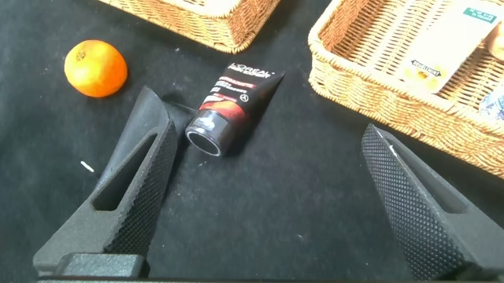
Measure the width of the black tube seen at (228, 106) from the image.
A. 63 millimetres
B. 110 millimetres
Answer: A.
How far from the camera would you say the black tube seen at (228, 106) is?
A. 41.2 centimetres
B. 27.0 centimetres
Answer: B.
